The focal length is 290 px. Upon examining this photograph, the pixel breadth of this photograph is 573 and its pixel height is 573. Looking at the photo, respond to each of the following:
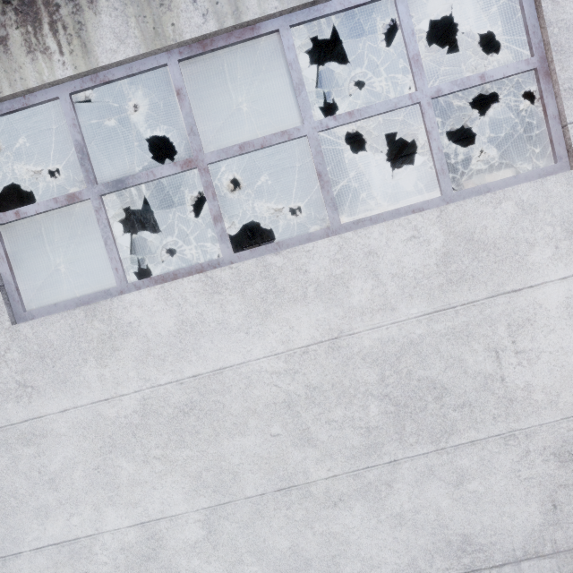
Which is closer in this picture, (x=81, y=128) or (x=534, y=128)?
(x=81, y=128)

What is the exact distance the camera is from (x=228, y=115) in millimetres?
6406

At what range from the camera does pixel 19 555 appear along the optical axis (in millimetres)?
2984

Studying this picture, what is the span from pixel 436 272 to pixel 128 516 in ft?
12.9

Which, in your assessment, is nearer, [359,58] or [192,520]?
[192,520]

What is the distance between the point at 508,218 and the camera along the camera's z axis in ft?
8.79

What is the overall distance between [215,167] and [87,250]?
5.29 metres

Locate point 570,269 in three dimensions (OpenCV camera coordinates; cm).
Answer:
(267, -16, 270)

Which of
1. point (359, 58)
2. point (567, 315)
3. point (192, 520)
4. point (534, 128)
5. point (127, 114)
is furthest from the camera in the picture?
point (534, 128)

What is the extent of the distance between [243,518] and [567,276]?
12.9ft

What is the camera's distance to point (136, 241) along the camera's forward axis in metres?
8.09

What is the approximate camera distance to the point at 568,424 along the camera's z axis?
2.78 metres

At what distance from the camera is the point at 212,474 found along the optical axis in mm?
2887

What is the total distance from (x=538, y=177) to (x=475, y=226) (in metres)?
0.76

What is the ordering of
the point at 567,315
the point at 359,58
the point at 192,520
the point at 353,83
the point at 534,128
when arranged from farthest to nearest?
1. the point at 534,128
2. the point at 353,83
3. the point at 359,58
4. the point at 192,520
5. the point at 567,315

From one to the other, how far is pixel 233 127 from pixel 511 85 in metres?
9.89

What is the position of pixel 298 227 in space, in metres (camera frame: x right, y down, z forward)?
(0.79, -3.84, 18.75)

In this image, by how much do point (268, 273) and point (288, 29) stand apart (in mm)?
2291

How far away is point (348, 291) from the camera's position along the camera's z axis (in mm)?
2750

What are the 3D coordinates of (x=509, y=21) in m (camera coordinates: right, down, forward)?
(4.47, -5.32, 5.74)

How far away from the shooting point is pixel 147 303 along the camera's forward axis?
280cm

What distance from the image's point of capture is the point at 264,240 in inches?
742

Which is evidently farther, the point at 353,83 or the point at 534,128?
the point at 534,128
